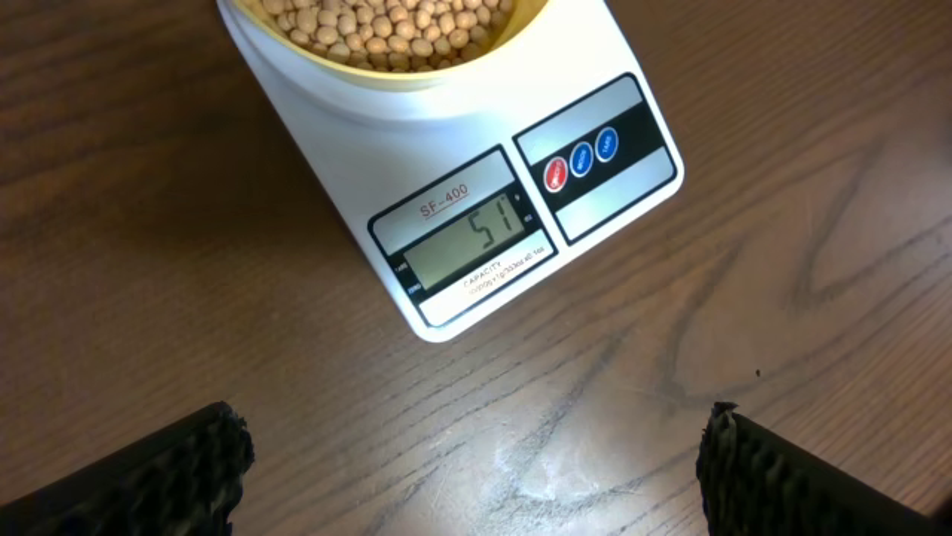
Operator: how wide would u say the display located at (484, 230) is
(Unit: cm) Digits only.
Robot: 1.8
Operator: What is the distance between the camera and the scale located at (487, 170), in cm? Digits only.
Robot: 20.9
Operator: The display located at (484, 230) — how long is it, in cm? Digits only.
Robot: 5.2
Operator: How far away does the display located at (484, 230) sit from the point where this was shot, in cm? Digits only.
Robot: 21.2
